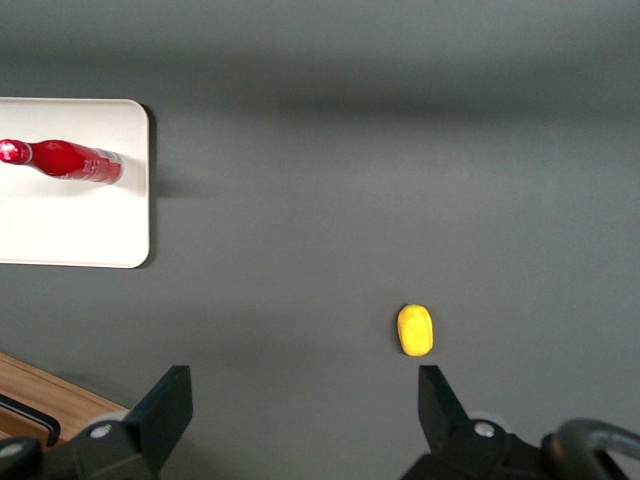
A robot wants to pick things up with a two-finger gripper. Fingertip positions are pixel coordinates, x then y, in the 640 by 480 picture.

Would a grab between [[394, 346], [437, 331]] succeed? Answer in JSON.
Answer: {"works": true}

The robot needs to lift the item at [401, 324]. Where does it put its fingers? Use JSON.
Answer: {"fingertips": [[391, 329], [435, 326]]}

